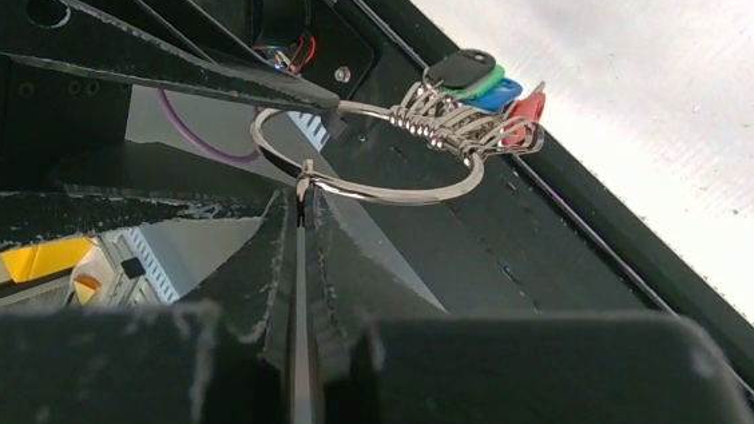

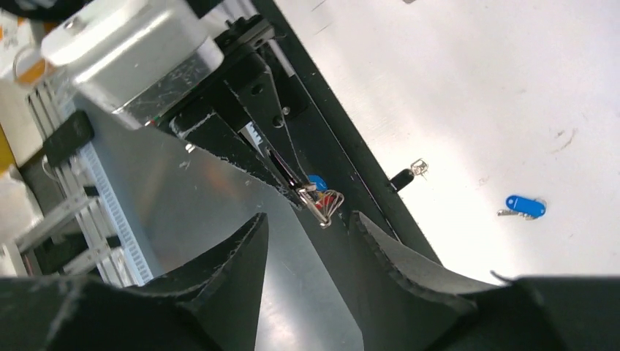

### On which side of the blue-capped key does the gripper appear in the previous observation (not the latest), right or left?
left

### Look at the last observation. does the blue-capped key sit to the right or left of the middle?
right

